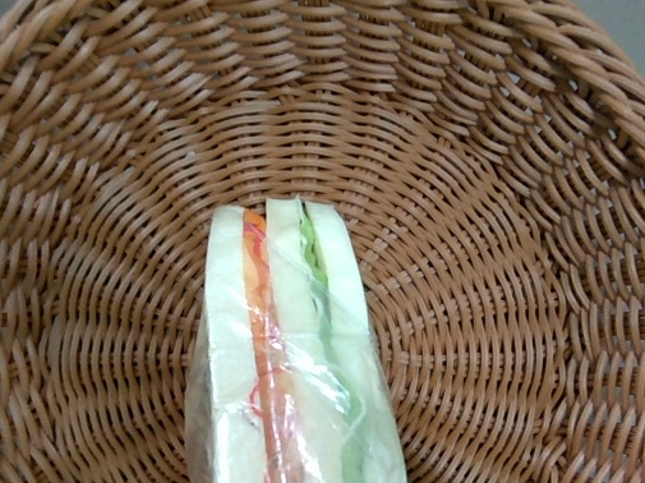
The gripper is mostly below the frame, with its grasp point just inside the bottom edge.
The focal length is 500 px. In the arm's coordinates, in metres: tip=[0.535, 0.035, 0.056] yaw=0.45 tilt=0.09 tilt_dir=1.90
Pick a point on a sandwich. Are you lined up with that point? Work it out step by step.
Sandwich: at (295, 421)
Going straight down, the gripper lands at: (292, 470)
Gap right in the image ≈ 0.003 m
Gap up in the image ≈ 0.026 m
Image right, in the arm's axes = (cos(yaw), sin(yaw)) = (cos(0.45), sin(0.45)) = (0.900, 0.435)
Image up, in the arm's axes = (-sin(yaw), cos(yaw)) = (-0.435, 0.900)
Move = gap right · image right + gap up · image up = 0.003 · (0.900, 0.435) + 0.026 · (-0.435, 0.900) = (-0.009, 0.025) m
New position = tip + move = (0.535, 0.035) + (-0.009, 0.025) = (0.526, 0.060) m
Length of the move = √((-0.009)² + 0.025²) = 0.027 m
Lined up (within 0.02 m)? 0.027 ≥ 0.02, so no
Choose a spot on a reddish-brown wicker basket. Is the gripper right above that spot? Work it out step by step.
Reddish-brown wicker basket: at (531, 252)
Going straight down, the gripper lands at: (292, 470)
Gap right in the image ≈ 0.098 m
Gap up in the image ≈ 0.072 m
Image right, in the arm's axes = (cos(yaw), sin(yaw)) = (cos(0.45), sin(0.45)) = (0.900, 0.435)
Image up, in the arm's axes = (-sin(yaw), cos(yaw)) = (-0.435, 0.900)
Move = gap right · image right + gap up · image up = 0.098 · (0.900, 0.435) + 0.072 · (-0.435, 0.900) = (0.057, 0.107) m
New position = tip + move = (0.535, 0.035) + (0.057, 0.107) = (0.592, 0.142) m
Length of the move = √(0.057² + 0.107²) = 0.121 m
Lined up (within 0.02 m)? 0.121 ≥ 0.02, so no
